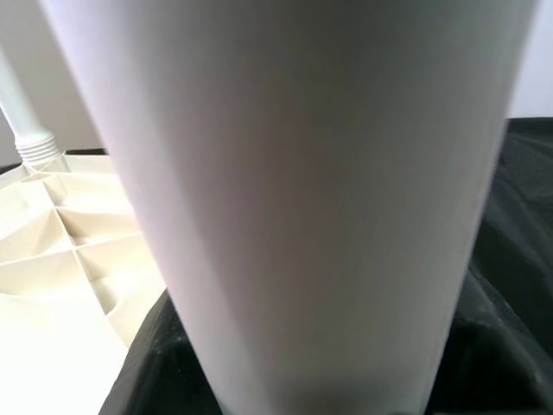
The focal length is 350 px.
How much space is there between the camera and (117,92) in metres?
0.048

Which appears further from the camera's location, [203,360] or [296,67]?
[203,360]

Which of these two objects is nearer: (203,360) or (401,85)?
(401,85)

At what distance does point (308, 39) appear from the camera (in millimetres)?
41

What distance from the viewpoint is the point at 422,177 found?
0.049m

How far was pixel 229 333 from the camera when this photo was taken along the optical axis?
2.39 inches

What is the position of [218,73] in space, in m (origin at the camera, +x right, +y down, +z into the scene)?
(-0.007, -0.016, 0.043)

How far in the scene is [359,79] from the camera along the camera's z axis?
0.143 feet

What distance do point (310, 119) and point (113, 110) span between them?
0.093 ft

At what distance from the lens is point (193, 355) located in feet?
0.215

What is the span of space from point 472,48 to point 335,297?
0.130 ft

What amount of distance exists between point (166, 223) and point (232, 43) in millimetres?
29

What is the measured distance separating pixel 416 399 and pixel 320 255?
0.114ft

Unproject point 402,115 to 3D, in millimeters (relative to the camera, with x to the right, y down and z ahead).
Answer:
(16, -11, 46)

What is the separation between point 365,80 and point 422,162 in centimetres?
1.4

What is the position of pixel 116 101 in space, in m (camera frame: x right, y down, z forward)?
(-0.022, -0.014, 0.049)

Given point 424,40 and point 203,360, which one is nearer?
point 424,40

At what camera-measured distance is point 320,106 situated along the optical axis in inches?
1.74

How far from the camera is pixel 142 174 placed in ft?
0.175

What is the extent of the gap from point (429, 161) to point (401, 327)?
1.14 inches

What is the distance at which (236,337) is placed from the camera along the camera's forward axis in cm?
6.1
